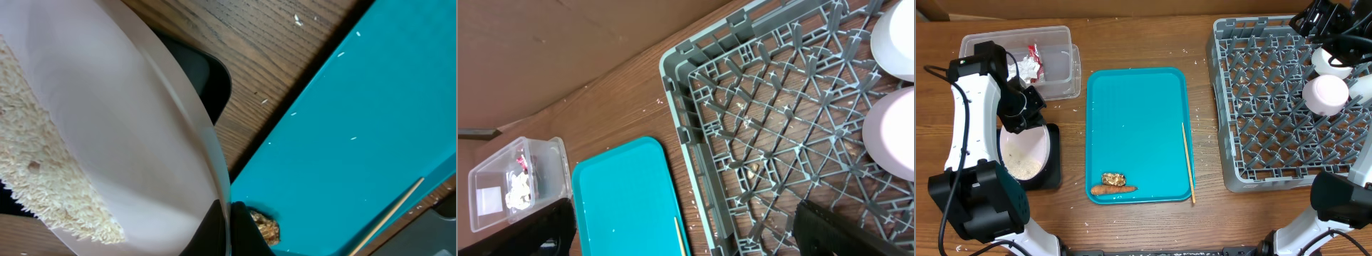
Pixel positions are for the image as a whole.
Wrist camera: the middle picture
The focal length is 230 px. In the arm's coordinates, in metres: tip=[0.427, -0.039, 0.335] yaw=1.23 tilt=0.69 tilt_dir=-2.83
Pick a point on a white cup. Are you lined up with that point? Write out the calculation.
White cup: at (896, 36)
Spot straight below the gripper: (772, 166)
Gap right in the picture ≈ 0.150 m
Gap up in the picture ≈ 0.161 m
Picture right, in the arm's axes = (cos(yaw), sin(yaw)) = (cos(1.23), sin(1.23)) = (0.334, 0.942)
Picture up, in the arm's axes = (-sin(yaw), cos(yaw)) = (-0.942, 0.334)
Move = gap right · picture right + gap up · picture up = 0.150 · (0.334, 0.942) + 0.161 · (-0.942, 0.334) = (-0.102, 0.195) m
Goal = tip + move = (0.427, -0.039) + (-0.102, 0.195) = (0.325, 0.156) m
Distance to move = √((-0.102)² + 0.195²) = 0.220 m
Lined up (within 0.02 m)? 0.220 ≥ 0.02, so no
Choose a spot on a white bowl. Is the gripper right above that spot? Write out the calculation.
White bowl: at (893, 135)
Spot straight below the gripper: (772, 166)
Gap right in the picture ≈ 0.138 m
Gap up in the picture ≈ 0.045 m
Picture right, in the arm's axes = (cos(yaw), sin(yaw)) = (cos(1.23), sin(1.23)) = (0.334, 0.942)
Picture up, in the arm's axes = (-sin(yaw), cos(yaw)) = (-0.942, 0.334)
Move = gap right · picture right + gap up · picture up = 0.138 · (0.334, 0.942) + 0.045 · (-0.942, 0.334) = (0.004, 0.145) m
Goal = tip + move = (0.427, -0.039) + (0.004, 0.145) = (0.431, 0.106) m
Distance to move = √(0.004² + 0.145²) = 0.145 m
Lined up (within 0.02 m)? 0.145 ≥ 0.02, so no
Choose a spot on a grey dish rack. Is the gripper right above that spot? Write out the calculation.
Grey dish rack: at (757, 128)
Spot straight below the gripper: (772, 166)
Gap right in the picture ≈ -0.023 m
Gap up in the picture ≈ 0.066 m
Picture right, in the arm's axes = (cos(yaw), sin(yaw)) = (cos(1.23), sin(1.23)) = (0.334, 0.942)
Picture up, in the arm's axes = (-sin(yaw), cos(yaw)) = (-0.942, 0.334)
Move = gap right · picture right + gap up · picture up = -0.023 · (0.334, 0.942) + 0.066 · (-0.942, 0.334) = (-0.070, 0.000) m
Goal = tip + move = (0.427, -0.039) + (-0.070, 0.000) = (0.357, -0.039) m
Distance to move = √((-0.070)² + 0.000²) = 0.070 m
Lined up (within 0.02 m)? 0.070 ≥ 0.02, so no
